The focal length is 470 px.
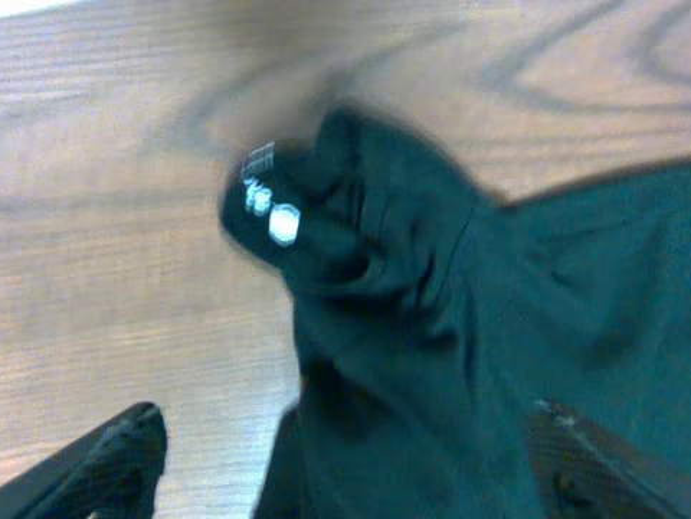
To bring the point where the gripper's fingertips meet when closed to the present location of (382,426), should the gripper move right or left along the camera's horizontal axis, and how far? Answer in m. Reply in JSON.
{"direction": "right", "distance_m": 0.022}

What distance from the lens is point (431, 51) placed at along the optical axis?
0.950ft

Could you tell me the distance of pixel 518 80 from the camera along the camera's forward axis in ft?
0.947

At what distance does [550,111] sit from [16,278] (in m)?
0.348

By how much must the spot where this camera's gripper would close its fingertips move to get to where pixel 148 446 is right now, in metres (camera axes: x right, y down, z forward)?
(-0.036, 0.001, -0.008)

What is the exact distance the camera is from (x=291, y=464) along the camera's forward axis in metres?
0.281

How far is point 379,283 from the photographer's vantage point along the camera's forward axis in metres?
0.281

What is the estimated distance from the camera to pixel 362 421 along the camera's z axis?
274mm

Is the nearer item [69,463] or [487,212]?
[69,463]

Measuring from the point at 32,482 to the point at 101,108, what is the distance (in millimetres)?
284

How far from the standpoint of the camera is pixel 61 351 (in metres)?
0.287

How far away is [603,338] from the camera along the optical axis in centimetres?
28.5

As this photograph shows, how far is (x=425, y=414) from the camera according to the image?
27.6 centimetres

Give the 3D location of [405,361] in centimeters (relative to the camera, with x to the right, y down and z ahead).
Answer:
(3.6, 6.0, 27.8)

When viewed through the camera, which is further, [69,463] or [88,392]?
[88,392]

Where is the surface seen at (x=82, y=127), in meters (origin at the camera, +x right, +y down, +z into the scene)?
(-0.164, -0.082, 0.291)

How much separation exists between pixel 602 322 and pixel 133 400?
292mm

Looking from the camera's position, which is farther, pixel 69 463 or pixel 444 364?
pixel 444 364

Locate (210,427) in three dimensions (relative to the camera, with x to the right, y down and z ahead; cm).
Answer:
(-8.2, 10.3, 28.5)

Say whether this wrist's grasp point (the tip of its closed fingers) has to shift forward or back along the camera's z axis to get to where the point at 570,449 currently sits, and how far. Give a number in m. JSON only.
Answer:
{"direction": "back", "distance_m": 0.019}

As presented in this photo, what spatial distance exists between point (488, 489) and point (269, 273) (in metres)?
0.185

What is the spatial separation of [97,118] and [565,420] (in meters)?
0.308

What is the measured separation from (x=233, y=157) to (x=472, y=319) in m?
0.177

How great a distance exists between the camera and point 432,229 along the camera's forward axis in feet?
0.933

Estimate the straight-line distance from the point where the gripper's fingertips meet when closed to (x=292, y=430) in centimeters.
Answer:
20.3
